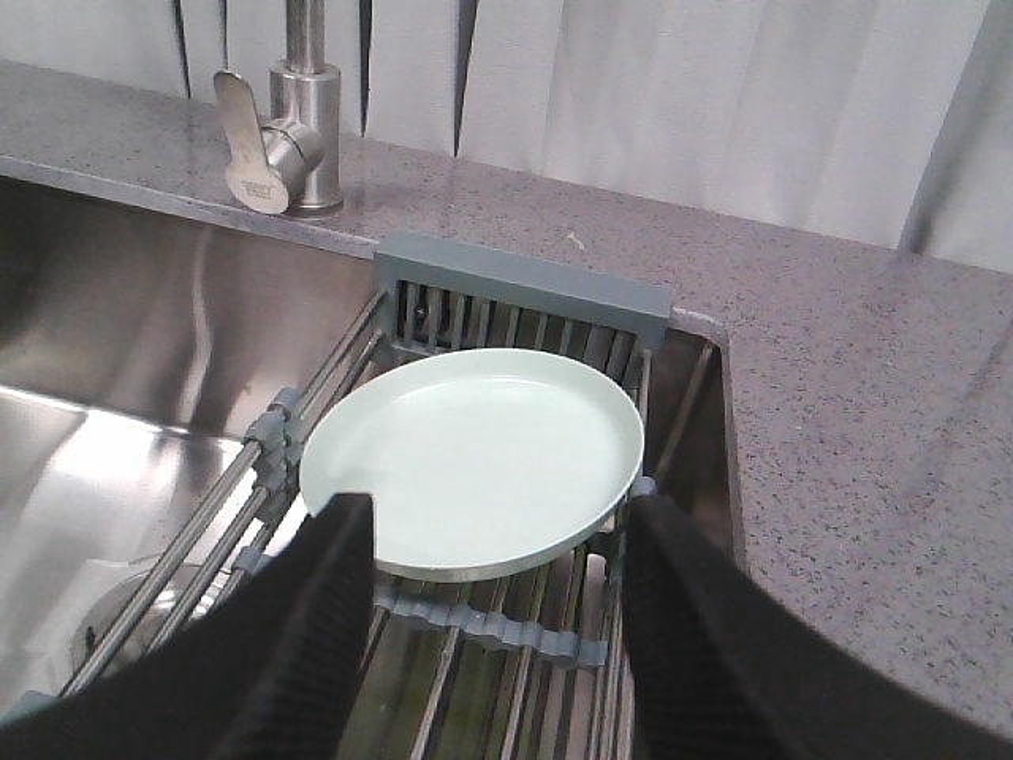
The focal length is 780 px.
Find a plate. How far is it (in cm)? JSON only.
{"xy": [477, 459], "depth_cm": 43.8}
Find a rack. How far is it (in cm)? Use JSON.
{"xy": [523, 292], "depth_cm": 50.1}
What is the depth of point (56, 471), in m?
0.579
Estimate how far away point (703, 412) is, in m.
0.474
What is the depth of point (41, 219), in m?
0.551
